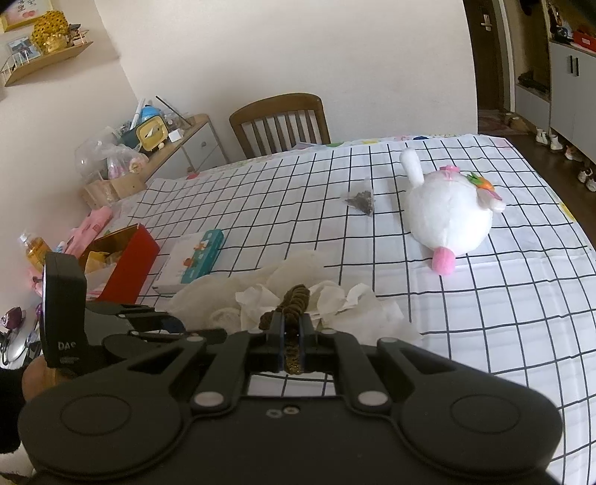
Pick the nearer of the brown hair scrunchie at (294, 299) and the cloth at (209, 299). the brown hair scrunchie
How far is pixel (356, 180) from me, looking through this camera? 45.3 cm
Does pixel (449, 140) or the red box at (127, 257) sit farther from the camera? pixel (449, 140)
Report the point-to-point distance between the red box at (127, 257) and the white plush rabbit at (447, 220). 45.9 cm
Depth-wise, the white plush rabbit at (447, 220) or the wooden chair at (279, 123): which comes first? the white plush rabbit
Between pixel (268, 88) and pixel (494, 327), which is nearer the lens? pixel (494, 327)
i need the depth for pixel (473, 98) 92.7 cm
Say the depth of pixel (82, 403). 4.3 cm
